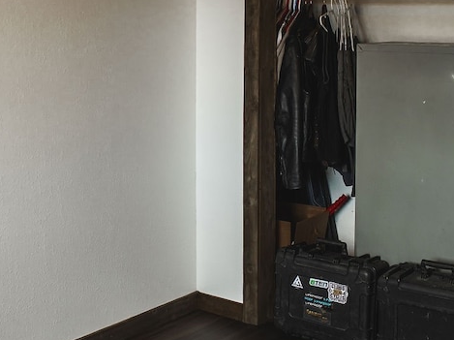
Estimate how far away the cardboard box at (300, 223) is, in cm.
468.0
